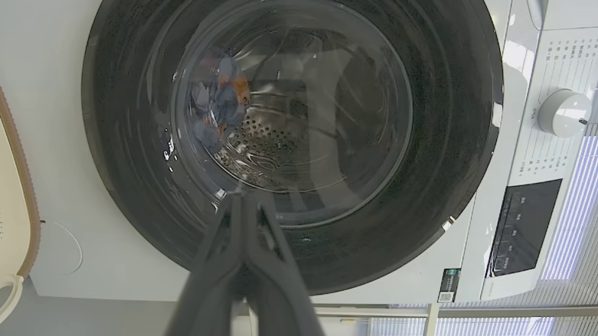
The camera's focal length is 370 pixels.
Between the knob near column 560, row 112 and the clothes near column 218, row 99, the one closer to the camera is the knob.
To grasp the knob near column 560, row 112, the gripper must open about 52 mm.
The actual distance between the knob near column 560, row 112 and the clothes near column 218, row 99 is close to 410 mm.
